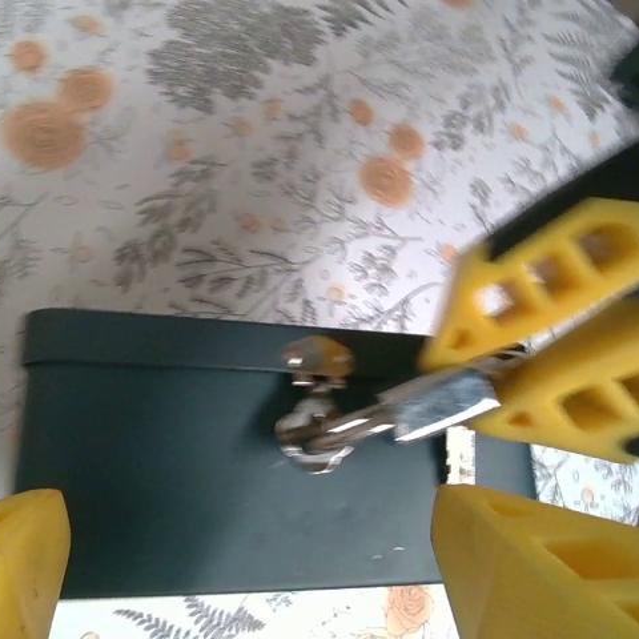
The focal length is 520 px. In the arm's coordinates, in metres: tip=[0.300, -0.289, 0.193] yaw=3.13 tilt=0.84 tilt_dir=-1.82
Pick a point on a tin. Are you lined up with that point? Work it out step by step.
Tin: at (187, 494)
Going straight down, the gripper lands at: (206, 511)
Offset right in the image ≈ -0.005 m
Offset up in the image ≈ 0.005 m
Image right, in the arm's axes = (cos(yaw), sin(yaw)) = (cos(3.13), sin(3.13)) = (-1.000, 0.012)
Image up, in the arm's axes = (-sin(yaw), cos(yaw)) = (-0.012, -1.000)
Move = offset right × image right + offset up × image up = -0.005 × (-1.000, 0.012) + 0.005 × (-0.012, -1.000) = (0.005, -0.005) m
Goal = tip + move = (0.300, -0.289) + (0.005, -0.005) = (0.305, -0.294) m
Length of the move = √(0.005² + (-0.005)²) = 0.007 m
Lined up (within 0.02 m)? 0.007 < 0.02, so yes
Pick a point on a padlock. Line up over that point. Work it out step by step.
Padlock: at (438, 406)
Going straight down, the gripper lands at: (206, 511)
Offset right in the image ≈ 0.053 m
Offset up in the image ≈ 0.025 m
Image right, in the arm's axes = (cos(yaw), sin(yaw)) = (cos(3.13), sin(3.13)) = (-1.000, 0.012)
Image up, in the arm's axes = (-sin(yaw), cos(yaw)) = (-0.012, -1.000)
Move = offset right × image right + offset up × image up = 0.053 × (-1.000, 0.012) + 0.025 × (-0.012, -1.000) = (-0.053, -0.024) m
Goal = tip + move = (0.300, -0.289) + (-0.053, -0.024) = (0.247, -0.313) m
Length of the move = √((-0.053)² + (-0.024)²) = 0.058 m
Already lined up (within 0.02 m)? 0.058 ≥ 0.02, so no
